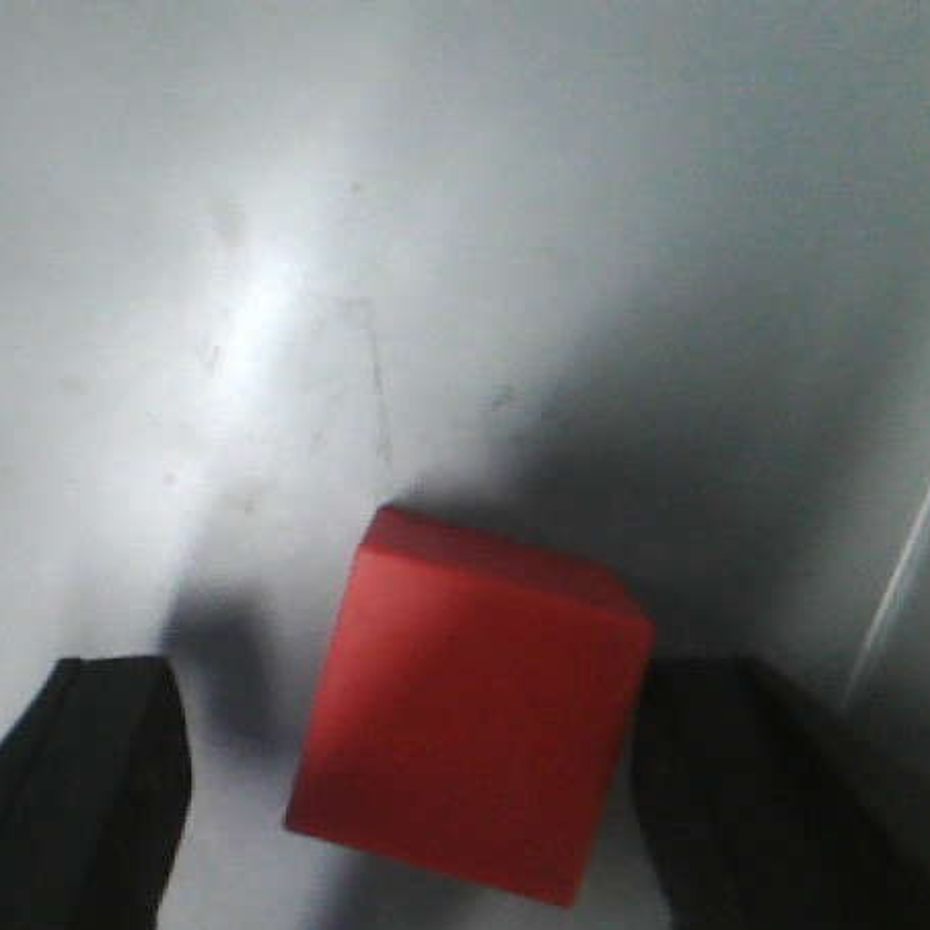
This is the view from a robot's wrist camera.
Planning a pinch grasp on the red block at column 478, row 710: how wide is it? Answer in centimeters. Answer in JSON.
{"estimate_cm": 3.3}
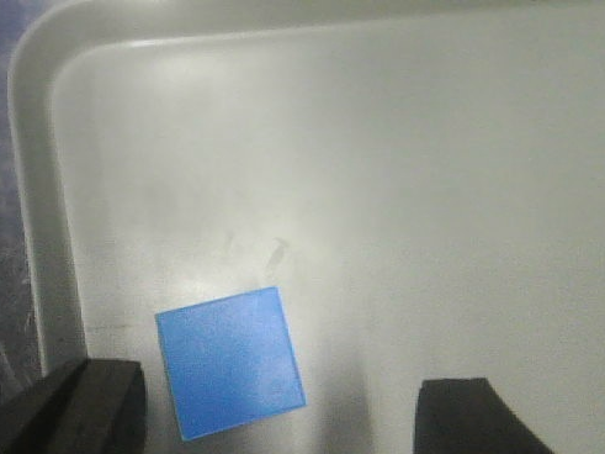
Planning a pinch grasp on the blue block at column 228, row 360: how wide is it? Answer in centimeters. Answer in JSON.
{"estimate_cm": 3.5}
